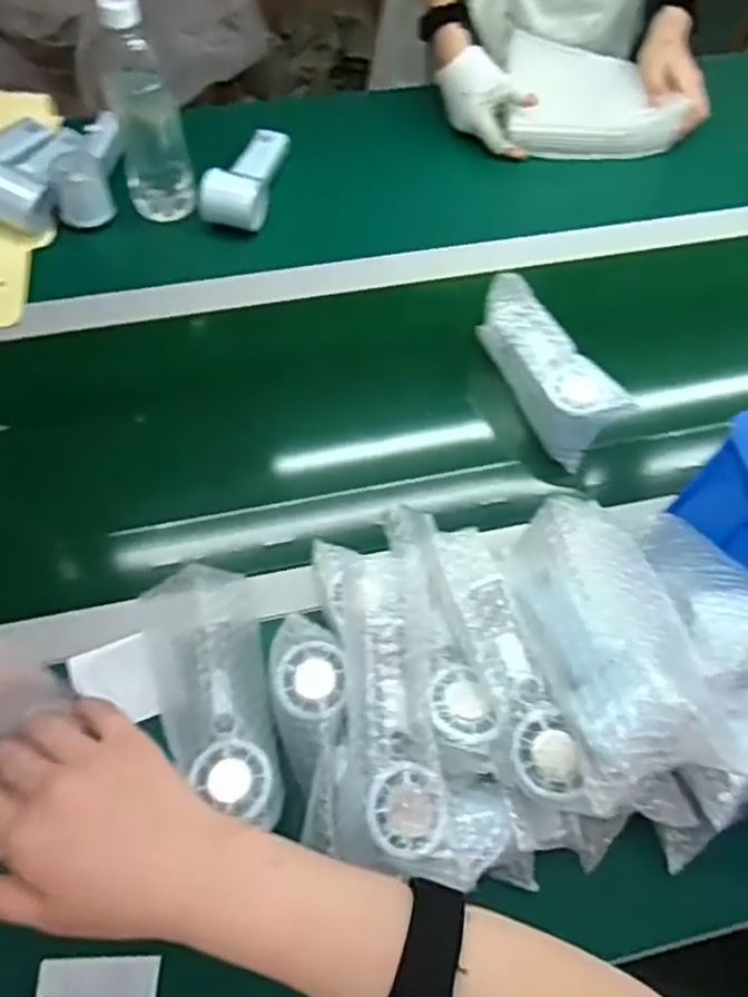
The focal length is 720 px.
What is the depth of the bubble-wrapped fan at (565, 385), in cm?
69.6
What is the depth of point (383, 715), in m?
0.45
